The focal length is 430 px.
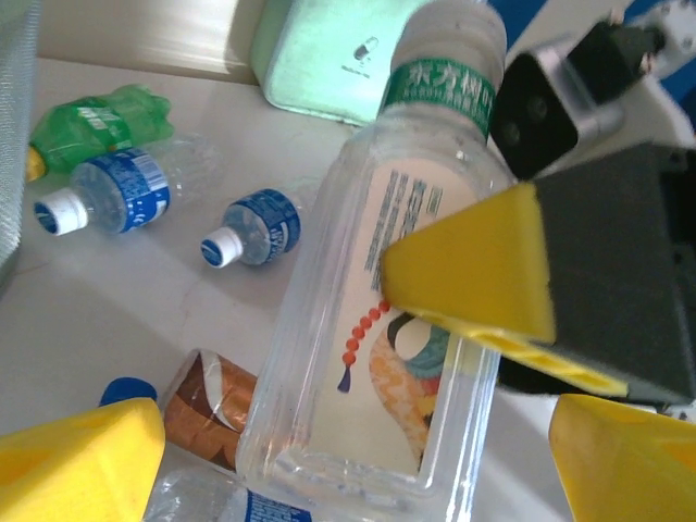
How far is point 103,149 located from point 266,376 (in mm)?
344

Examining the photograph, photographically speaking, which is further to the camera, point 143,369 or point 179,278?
point 179,278

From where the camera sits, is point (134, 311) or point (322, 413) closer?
point (322, 413)

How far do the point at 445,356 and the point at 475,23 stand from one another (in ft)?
0.367

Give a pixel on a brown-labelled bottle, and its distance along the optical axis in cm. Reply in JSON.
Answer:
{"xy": [218, 398], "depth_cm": 25.6}

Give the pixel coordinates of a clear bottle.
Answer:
(326,326)

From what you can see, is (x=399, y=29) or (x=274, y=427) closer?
(x=274, y=427)

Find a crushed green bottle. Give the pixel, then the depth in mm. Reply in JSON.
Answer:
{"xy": [97, 120], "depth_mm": 362}

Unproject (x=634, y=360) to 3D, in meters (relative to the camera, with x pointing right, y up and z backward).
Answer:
(0.060, -0.021, -0.088)

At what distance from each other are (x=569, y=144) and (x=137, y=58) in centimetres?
57.8

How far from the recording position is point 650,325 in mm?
90

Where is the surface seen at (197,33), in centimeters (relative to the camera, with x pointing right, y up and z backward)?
(-20.4, 30.6, -57.1)

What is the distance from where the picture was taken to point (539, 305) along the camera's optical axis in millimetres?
90

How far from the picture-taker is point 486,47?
0.470 feet

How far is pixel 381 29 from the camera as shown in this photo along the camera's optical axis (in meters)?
0.593

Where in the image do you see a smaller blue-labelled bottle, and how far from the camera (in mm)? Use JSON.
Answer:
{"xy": [259, 226], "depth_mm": 378}

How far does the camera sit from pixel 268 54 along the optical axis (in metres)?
0.584

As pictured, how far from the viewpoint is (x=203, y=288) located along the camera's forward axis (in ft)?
1.229

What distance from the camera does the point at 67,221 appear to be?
1.020 ft

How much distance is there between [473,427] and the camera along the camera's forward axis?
0.101 m

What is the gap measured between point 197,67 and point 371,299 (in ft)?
2.026
